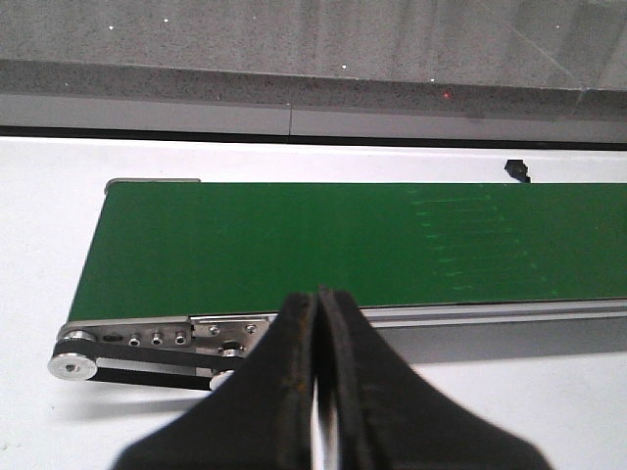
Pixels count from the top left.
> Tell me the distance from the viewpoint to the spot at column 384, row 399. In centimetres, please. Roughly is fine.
7
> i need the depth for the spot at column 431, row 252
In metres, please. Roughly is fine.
0.39
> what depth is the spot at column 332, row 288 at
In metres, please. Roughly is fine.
0.35
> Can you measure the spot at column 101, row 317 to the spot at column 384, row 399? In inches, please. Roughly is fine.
11
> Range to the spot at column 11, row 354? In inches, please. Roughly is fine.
14
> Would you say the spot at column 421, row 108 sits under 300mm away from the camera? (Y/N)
N
